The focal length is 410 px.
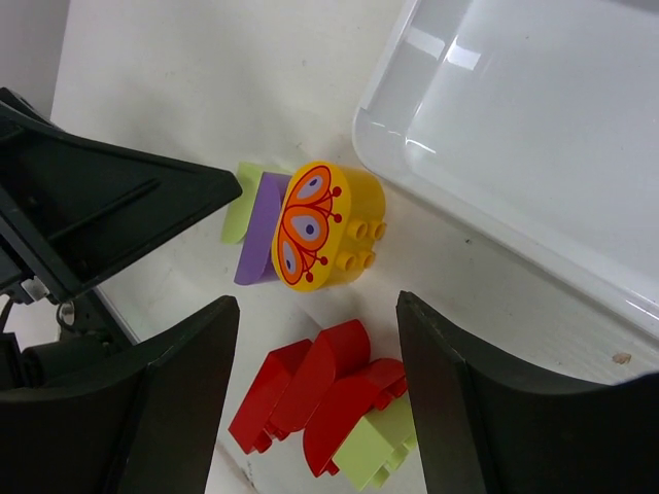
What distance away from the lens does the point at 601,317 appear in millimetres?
149

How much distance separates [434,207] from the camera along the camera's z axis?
0.185 meters

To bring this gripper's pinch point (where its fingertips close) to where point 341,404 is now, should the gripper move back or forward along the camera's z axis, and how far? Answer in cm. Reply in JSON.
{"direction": "forward", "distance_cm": 3.4}

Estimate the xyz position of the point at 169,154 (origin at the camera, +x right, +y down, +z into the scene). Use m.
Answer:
(-0.123, -0.072, 0.307)

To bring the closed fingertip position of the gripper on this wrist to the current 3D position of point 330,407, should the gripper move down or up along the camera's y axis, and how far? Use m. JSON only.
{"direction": "down", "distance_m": 0.053}

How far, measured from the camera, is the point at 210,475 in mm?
295

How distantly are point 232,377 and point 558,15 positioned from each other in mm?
263

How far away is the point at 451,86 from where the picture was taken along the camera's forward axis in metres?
0.175

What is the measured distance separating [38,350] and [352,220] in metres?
0.291

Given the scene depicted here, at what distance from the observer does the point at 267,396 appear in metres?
0.212

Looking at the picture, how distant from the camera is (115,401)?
0.067 m

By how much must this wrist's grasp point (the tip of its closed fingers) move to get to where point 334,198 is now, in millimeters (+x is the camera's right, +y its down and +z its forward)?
(6, -42, 31)

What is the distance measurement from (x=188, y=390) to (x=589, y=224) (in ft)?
0.477

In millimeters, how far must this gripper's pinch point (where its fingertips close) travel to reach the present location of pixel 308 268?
43

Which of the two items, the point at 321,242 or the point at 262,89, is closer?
the point at 321,242

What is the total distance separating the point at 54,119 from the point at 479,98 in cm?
45.3

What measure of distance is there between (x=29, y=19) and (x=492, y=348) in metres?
0.575

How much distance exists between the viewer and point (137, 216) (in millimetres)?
172

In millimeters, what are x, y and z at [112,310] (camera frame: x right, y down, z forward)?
(-200, 55, 370)

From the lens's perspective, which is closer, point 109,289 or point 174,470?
point 174,470

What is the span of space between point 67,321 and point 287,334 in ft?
0.968

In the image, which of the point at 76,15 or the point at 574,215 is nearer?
the point at 574,215

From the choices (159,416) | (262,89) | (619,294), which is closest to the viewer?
(159,416)

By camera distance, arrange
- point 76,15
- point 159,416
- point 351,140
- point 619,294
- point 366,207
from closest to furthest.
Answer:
1. point 159,416
2. point 619,294
3. point 366,207
4. point 351,140
5. point 76,15

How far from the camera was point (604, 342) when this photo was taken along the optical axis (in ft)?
0.487

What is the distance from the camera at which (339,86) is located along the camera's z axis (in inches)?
8.39

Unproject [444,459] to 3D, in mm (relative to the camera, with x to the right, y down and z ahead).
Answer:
(25, 46, 89)
